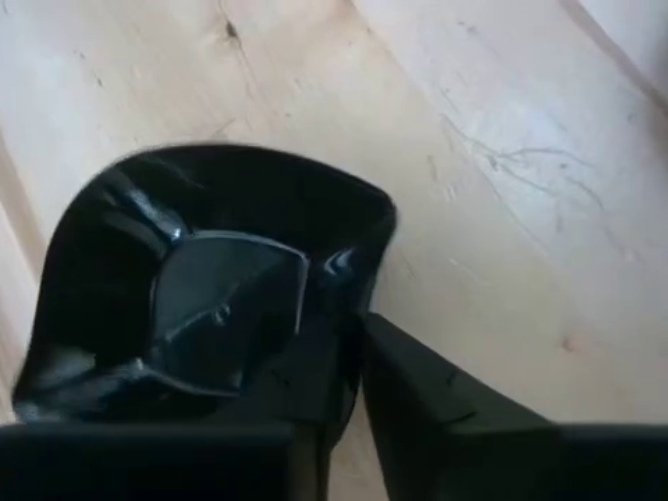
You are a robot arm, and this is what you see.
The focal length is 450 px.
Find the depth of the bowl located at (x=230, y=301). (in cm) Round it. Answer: 11
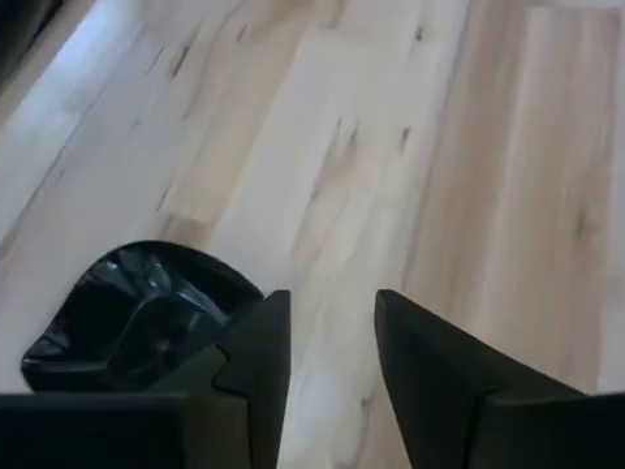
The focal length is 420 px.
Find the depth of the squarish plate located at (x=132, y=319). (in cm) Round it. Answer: 19
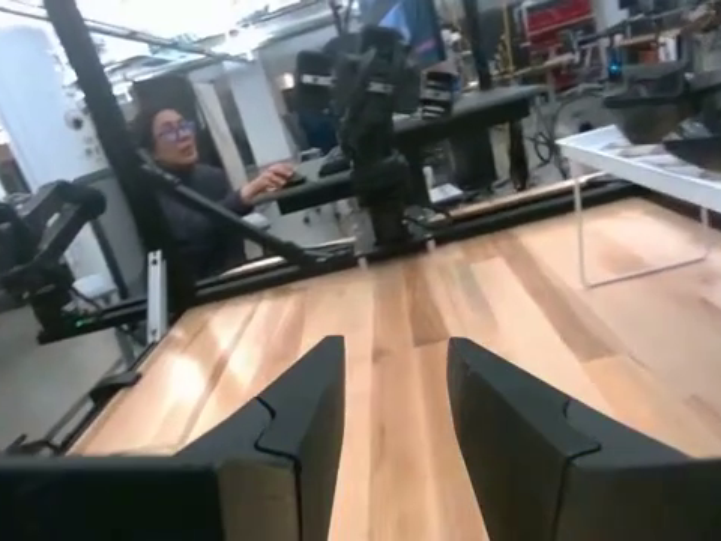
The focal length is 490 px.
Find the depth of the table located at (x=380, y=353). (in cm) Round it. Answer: 43
